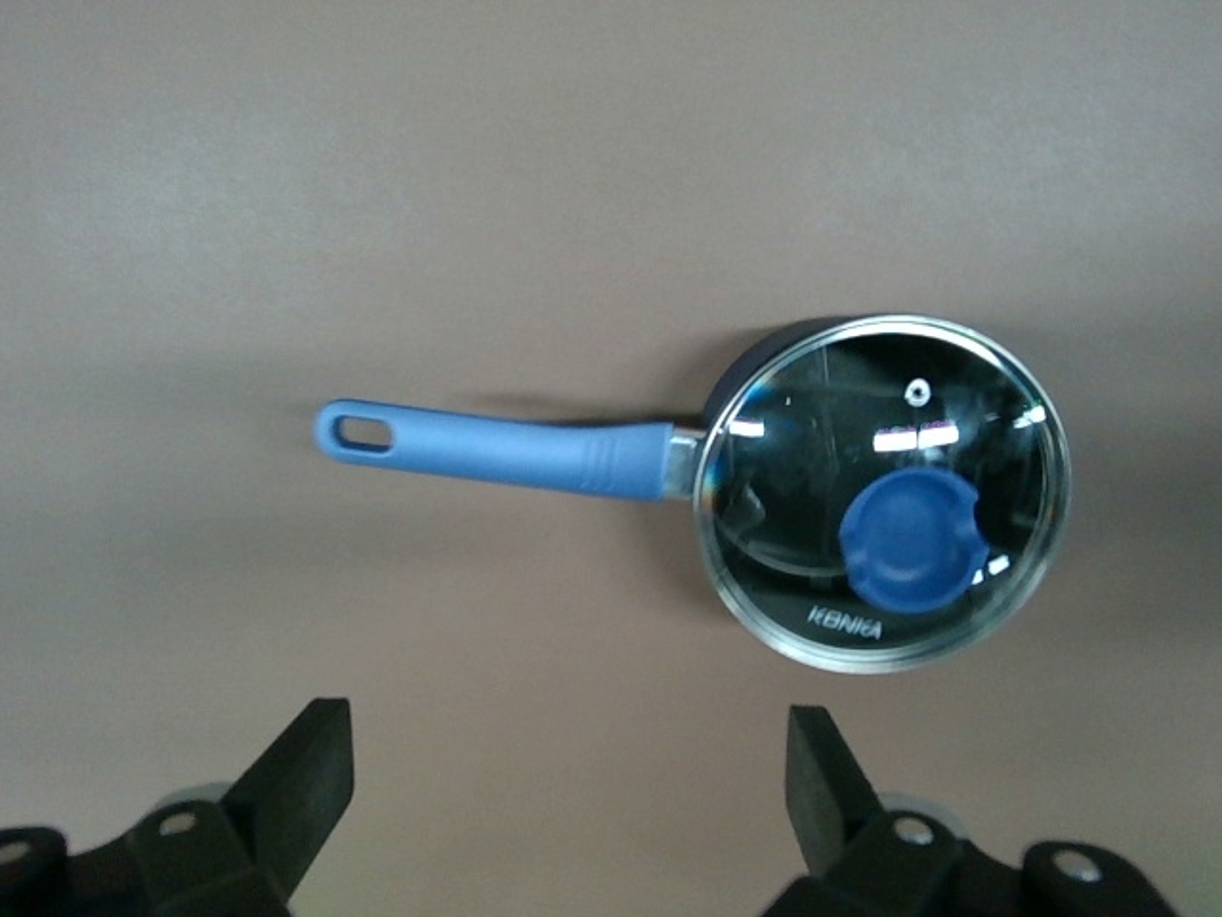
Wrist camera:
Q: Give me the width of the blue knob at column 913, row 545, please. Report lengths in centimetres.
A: 5.3 cm
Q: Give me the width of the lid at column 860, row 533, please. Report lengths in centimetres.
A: 16.6 cm
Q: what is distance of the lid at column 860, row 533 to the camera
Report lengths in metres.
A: 0.298 m
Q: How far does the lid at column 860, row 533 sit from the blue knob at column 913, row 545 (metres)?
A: 0.024 m
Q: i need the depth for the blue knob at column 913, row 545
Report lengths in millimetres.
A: 302 mm
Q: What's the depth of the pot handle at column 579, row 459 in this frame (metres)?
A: 0.335 m
